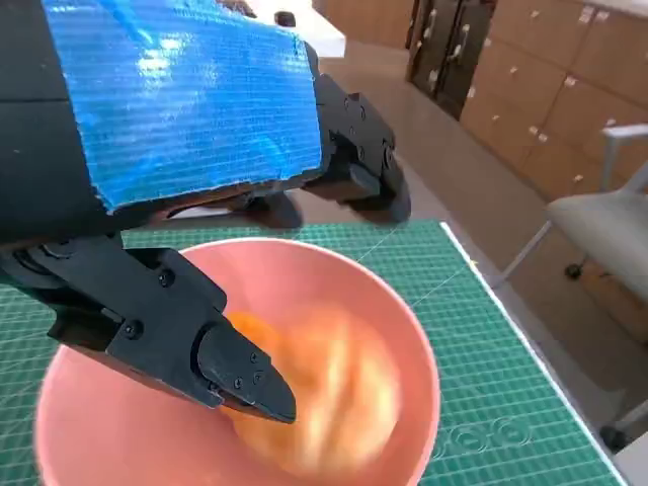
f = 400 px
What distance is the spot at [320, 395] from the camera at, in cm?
22.8
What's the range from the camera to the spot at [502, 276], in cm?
153.3
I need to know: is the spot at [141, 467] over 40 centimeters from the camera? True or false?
false
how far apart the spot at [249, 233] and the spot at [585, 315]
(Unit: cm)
154.2
